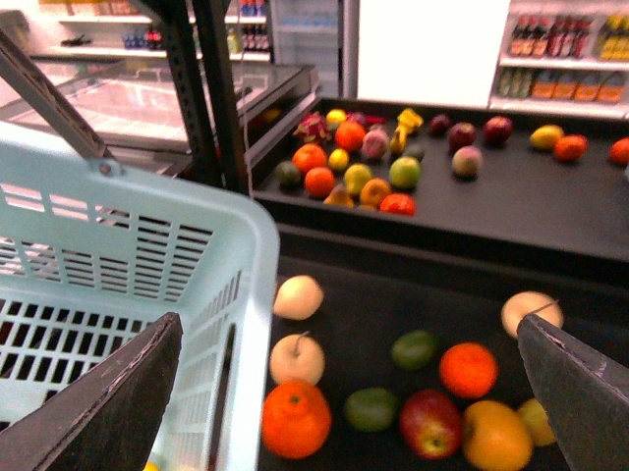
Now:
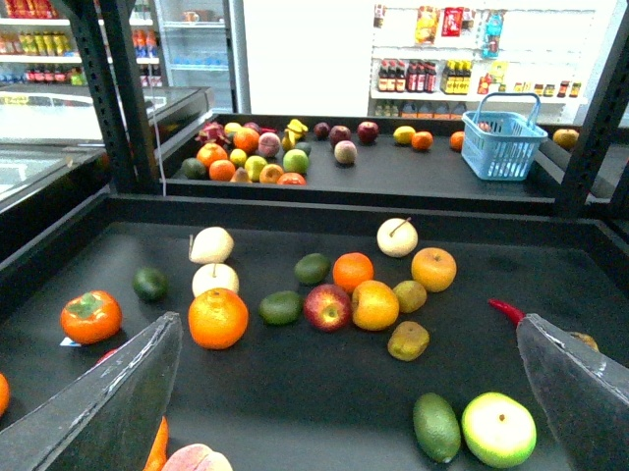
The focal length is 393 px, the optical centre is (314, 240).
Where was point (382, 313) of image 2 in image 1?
[507, 458]
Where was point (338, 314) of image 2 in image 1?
[445, 445]
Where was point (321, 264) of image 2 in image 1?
[427, 349]
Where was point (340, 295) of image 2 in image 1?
[449, 418]
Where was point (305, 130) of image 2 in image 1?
[419, 123]
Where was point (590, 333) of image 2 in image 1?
out of view
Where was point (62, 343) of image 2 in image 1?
hidden
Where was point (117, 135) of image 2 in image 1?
[208, 156]
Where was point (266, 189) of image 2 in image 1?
[367, 220]
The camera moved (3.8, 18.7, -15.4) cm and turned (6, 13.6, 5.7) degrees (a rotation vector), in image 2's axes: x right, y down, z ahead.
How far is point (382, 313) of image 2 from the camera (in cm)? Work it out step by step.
Same point in image 1: (507, 458)
Lens distortion: small
Without the rotation = (507, 458) rotated by (-6, -13.6, -5.7) degrees = (431, 477)
Parallax in y = 477 - 313 = 164 px
Pixels from centre = 477 - 240 = 237 px
Depth = (focal length × move down - pixels from centre × move ahead) / parallax = (393 × 18.7 - 237 × (-15.4)) / 164 = (7349.1 - (-3649.8)) / 164 = 10998.9 / 164 = 67.1 cm
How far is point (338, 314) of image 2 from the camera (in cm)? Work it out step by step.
Same point in image 1: (445, 445)
Lens distortion: small
Without the rotation = (445, 445) rotated by (-6, -13.6, -5.7) degrees = (373, 477)
Parallax in y = 477 - 314 = 163 px
Pixels from centre = 477 - 240 = 237 px
Depth = (focal length × move down - pixels from centre × move ahead) / parallax = (393 × 18.7 - 237 × (-15.4)) / 163 = (7349.1 - (-3649.8)) / 163 = 10998.9 / 163 = 67.5 cm
